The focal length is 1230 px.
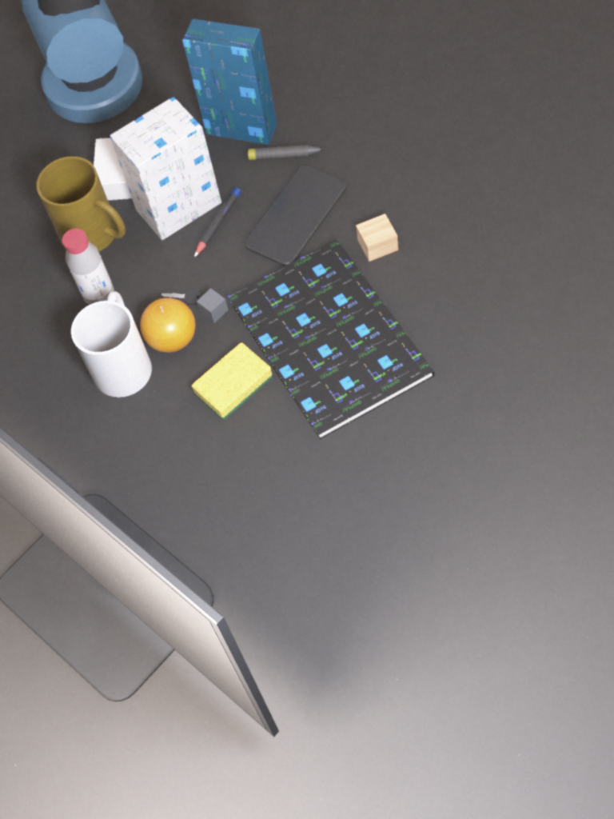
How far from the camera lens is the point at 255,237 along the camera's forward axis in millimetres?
1643

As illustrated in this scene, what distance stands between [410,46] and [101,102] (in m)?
0.452

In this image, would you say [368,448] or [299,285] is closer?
[368,448]

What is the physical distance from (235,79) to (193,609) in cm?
89.4

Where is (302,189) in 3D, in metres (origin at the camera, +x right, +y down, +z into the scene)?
(-0.006, -0.299, 1.674)

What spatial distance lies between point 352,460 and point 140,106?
654mm

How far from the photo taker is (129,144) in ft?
5.082

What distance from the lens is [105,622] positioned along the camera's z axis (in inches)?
55.30

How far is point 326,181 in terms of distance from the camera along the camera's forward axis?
167.6 cm

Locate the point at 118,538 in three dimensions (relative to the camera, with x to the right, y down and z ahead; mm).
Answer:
(-148, 101, 967)

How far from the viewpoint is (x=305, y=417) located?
1515 millimetres

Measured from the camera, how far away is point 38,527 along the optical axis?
1345 millimetres

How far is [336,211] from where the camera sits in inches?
65.37

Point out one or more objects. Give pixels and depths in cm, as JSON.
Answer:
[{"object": "mug", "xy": [106, 334], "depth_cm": 155.7}, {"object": "monitor", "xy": [128, 575], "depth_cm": 108.8}]

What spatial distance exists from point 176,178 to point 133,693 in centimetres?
65.3

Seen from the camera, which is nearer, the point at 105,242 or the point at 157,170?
the point at 157,170

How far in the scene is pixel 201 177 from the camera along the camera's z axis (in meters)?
1.621

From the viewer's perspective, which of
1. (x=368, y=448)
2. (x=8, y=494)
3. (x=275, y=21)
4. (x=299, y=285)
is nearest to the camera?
(x=8, y=494)
